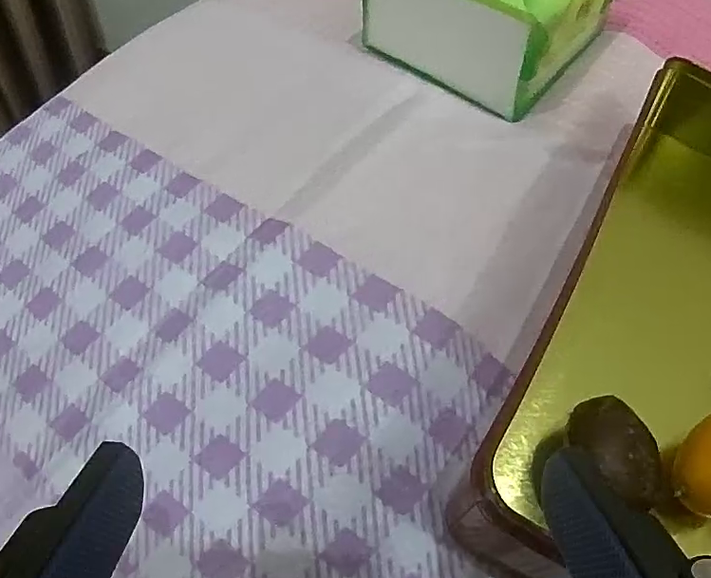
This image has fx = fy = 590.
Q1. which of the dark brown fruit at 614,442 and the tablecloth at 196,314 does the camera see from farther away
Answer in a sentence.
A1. Of the pair the dark brown fruit at 614,442 and the tablecloth at 196,314, the one farther out is the tablecloth.

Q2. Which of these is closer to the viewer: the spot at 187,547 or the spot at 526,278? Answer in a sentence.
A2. Comparing how far the spot at 187,547 and the spot at 526,278 are from the camera, the nearer is the spot at 187,547.

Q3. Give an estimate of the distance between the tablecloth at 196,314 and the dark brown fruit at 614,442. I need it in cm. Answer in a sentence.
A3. The 3D distance between the tablecloth at 196,314 and the dark brown fruit at 614,442 comes to 14.9 centimeters.

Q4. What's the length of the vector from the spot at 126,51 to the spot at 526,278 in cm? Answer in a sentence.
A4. Measured point to point, the spot at 126,51 and the spot at 526,278 are 25.3 centimeters apart.

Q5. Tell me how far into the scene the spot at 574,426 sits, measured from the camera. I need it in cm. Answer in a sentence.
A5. Measured from the camera, the spot at 574,426 is 16.3 centimeters away.

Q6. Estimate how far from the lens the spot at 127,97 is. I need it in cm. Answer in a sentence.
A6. Relative to the camera, the spot at 127,97 sits at a depth of 27.8 centimeters.

